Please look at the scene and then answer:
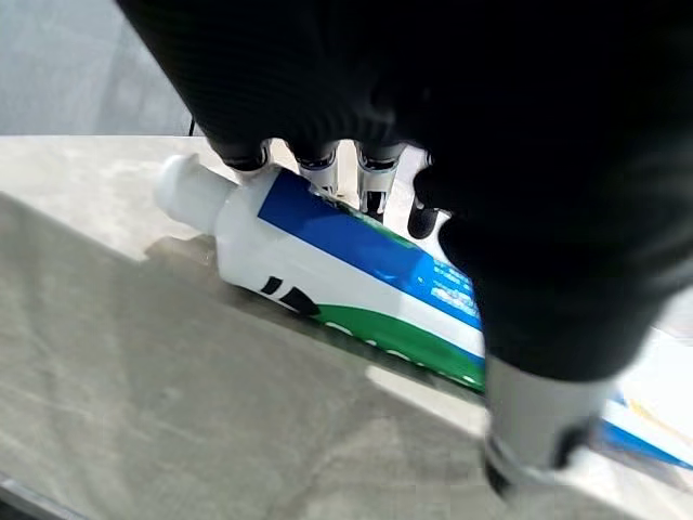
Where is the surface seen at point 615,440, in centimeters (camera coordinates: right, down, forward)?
(12.0, 7.4, 15.6)

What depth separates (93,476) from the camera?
0.142 metres

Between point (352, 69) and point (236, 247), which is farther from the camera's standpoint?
point (236, 247)

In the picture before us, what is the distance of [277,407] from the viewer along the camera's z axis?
14.0 cm

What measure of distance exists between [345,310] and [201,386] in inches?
2.60

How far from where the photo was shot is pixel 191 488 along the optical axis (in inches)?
5.68

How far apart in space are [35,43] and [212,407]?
31.37 inches

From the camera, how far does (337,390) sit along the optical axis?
0.455 feet

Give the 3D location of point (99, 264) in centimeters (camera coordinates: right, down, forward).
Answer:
(-9.8, -0.6, 13.1)

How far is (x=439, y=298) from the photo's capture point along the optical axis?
0.145 meters

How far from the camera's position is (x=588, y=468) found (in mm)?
145

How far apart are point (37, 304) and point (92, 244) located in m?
0.034

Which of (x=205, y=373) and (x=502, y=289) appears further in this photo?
(x=205, y=373)

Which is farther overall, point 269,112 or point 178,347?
point 178,347

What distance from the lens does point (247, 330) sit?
136 mm

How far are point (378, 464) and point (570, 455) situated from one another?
75mm

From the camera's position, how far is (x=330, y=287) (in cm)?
13.8
